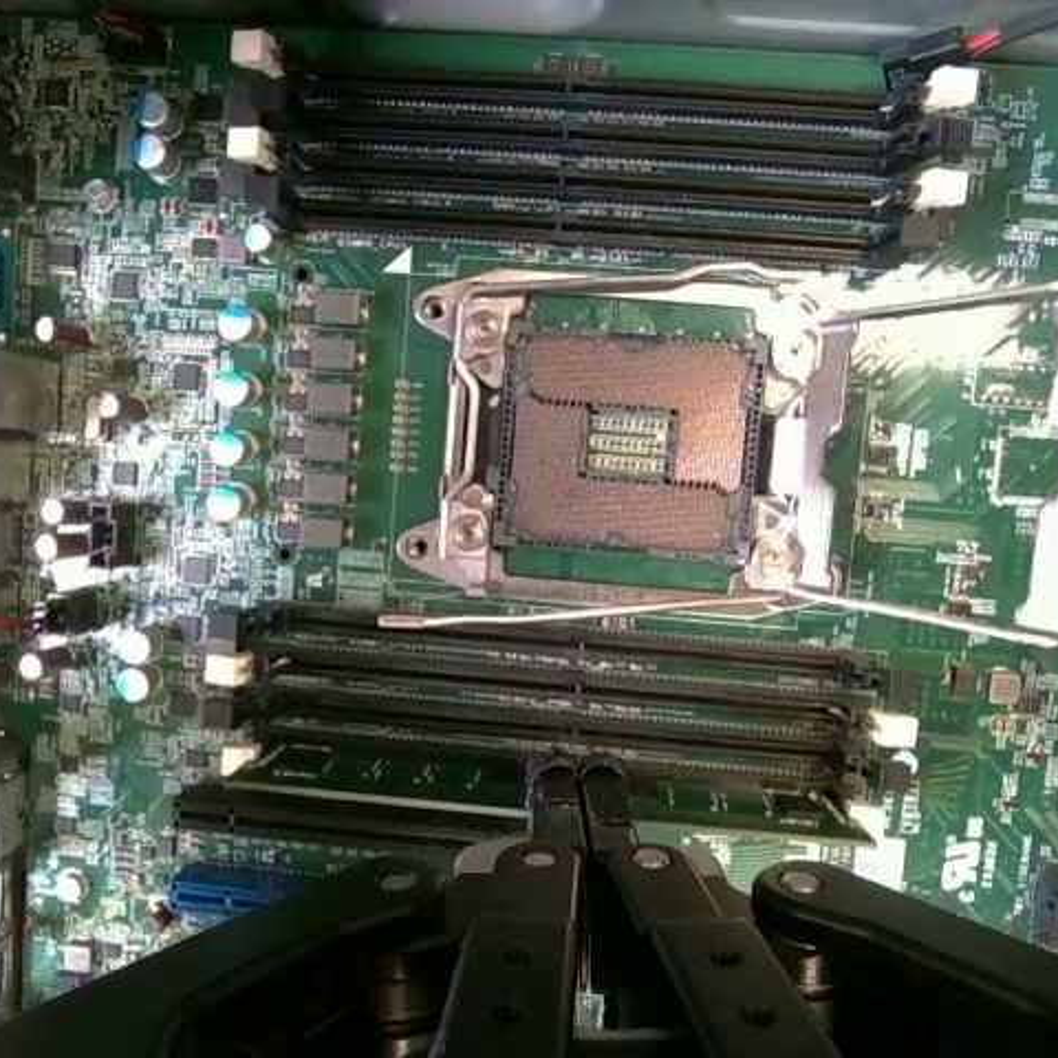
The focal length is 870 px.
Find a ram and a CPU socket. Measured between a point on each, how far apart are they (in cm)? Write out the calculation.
Ram: at (364, 765), depth ≈ 19.4 cm
CPU socket: at (602, 444), depth ≈ 20.0 cm
Gap in the image plane ≈ 9.0 cm
Depth gap = 20.0 − 19.4 = 0.6 cm
Total distance = √(gap in the image plane² + depth gap²) = √(9.0² + 0.6²) = 9.0 cm
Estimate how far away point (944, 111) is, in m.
0.178
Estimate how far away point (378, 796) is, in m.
0.177
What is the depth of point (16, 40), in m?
0.205
